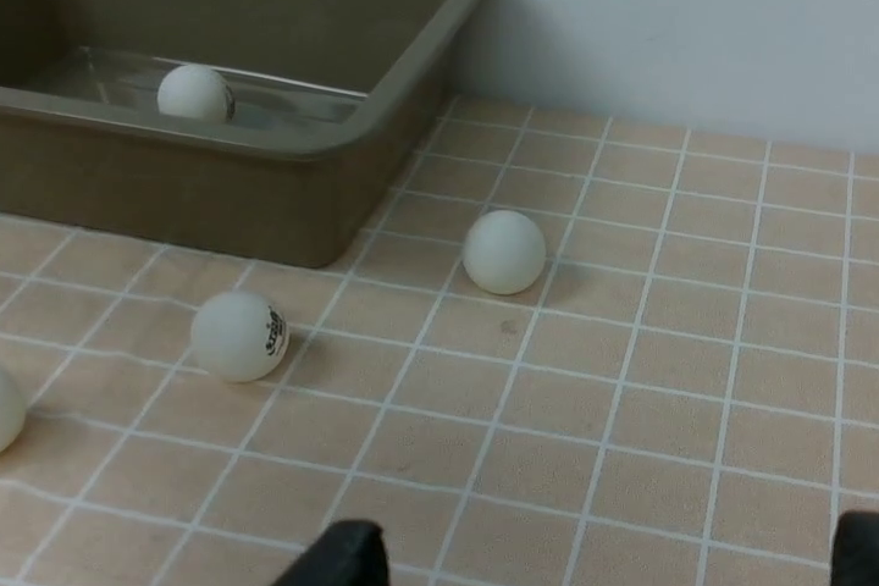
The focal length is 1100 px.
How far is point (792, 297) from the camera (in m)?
0.541
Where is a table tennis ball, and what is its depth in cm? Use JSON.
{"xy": [239, 327], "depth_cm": 46.2}
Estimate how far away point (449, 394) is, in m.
0.482
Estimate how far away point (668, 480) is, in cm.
44.9
